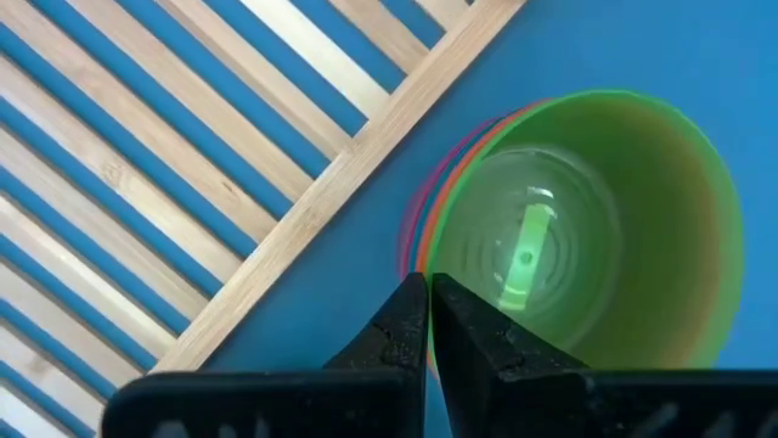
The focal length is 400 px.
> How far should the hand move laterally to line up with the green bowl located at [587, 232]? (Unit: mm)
70 to the right
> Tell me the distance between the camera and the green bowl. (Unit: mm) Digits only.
161
